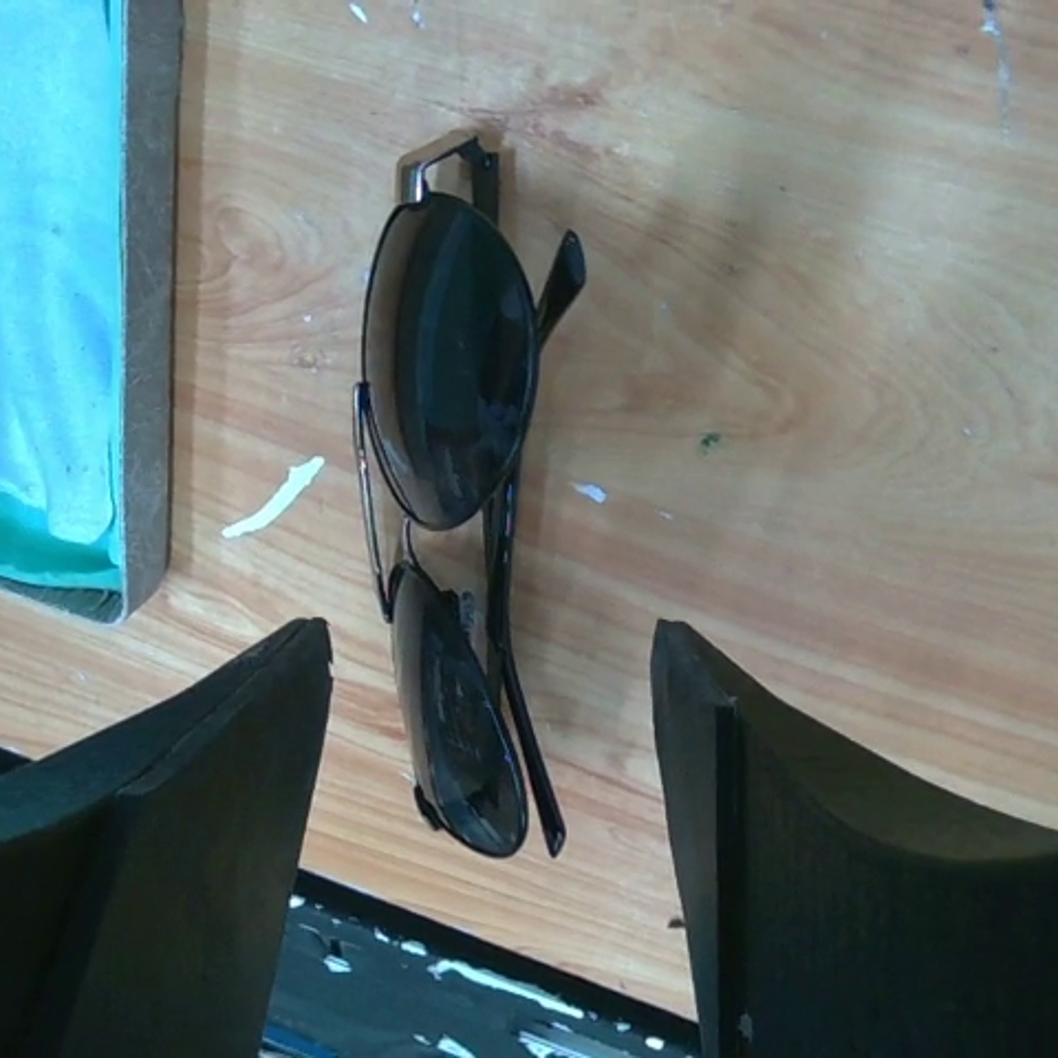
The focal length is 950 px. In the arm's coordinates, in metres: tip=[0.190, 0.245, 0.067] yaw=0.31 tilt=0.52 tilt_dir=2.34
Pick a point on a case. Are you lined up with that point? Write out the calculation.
Case: at (150, 287)
Going straight down, the gripper lands at: (559, 522)
Error right in the image: about -0.080 m
Error up in the image: about 0.047 m
Image right, in the arm's axes = (cos(yaw), sin(yaw)) = (cos(0.31), sin(0.31)) = (0.952, 0.305)
Image up, in the arm's axes = (-sin(yaw), cos(yaw)) = (-0.305, 0.952)
Move = error right * image right + error up * image up = -0.080 * (0.952, 0.305) + 0.047 * (-0.305, 0.952) = (-0.090, 0.020) m
Goal = tip + move = (0.190, 0.245) + (-0.090, 0.020) = (0.100, 0.265) m
Length of the move = sqrt((-0.090)^2 + 0.020^2) = 0.092 m
Lined up (within 0.02 m)? 0.092 >= 0.02, so no
